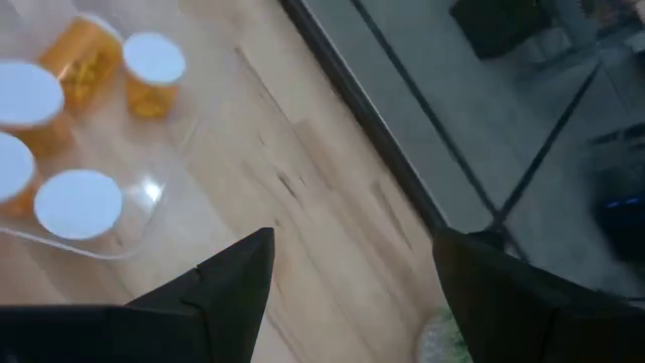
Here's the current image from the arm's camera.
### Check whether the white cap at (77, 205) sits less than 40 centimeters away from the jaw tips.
Yep.

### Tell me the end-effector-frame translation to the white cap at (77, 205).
16.5 centimeters to the left, 2.8 centimeters down, 8.9 centimeters forward.

